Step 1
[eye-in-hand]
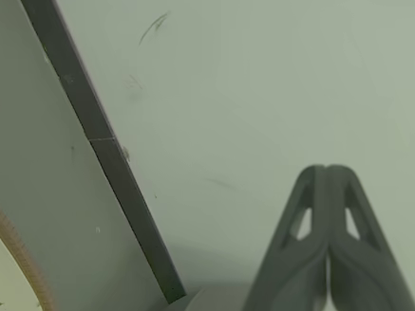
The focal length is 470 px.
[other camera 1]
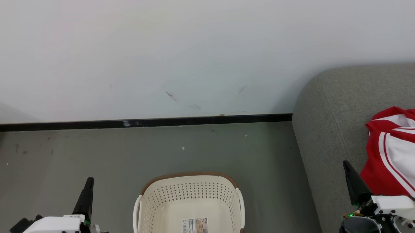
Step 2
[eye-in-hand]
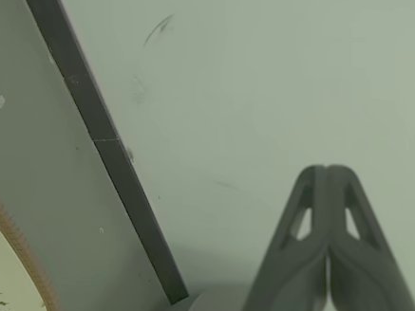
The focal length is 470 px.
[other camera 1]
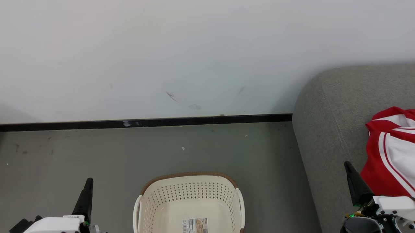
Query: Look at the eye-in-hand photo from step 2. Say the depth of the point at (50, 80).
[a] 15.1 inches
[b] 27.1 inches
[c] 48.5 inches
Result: b
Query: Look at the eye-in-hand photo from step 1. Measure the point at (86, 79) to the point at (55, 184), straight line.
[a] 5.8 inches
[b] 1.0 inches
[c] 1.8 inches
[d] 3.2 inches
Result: a
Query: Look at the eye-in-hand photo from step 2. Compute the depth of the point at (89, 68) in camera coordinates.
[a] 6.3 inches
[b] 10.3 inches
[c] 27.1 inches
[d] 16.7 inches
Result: c
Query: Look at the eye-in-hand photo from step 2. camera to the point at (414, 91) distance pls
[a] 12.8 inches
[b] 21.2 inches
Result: b
